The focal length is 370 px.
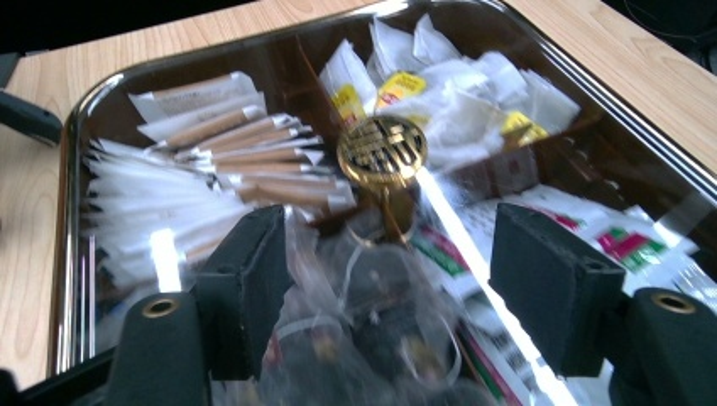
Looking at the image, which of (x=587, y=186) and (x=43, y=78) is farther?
(x=43, y=78)

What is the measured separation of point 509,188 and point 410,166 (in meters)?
0.099

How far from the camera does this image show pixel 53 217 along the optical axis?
0.224 m

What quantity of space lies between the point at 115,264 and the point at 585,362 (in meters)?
0.162

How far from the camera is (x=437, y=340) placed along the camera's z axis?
125mm

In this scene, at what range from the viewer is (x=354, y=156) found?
132 mm

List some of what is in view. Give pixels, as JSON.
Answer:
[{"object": "clear bag", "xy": [372, 323]}]

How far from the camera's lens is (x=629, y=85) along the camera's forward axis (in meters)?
0.273

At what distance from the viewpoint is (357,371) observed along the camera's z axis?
124mm

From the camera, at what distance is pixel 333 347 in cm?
12.9

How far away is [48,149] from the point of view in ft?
0.838

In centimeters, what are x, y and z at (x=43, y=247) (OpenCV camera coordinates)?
(-18.4, 2.6, 21.3)

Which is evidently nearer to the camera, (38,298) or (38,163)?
(38,298)

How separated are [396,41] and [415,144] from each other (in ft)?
0.415

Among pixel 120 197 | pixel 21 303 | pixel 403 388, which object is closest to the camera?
pixel 403 388

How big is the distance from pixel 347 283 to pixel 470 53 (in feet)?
0.608

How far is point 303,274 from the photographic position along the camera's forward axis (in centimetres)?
14.1

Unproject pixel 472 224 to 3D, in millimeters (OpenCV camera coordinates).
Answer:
(55, 10, 177)
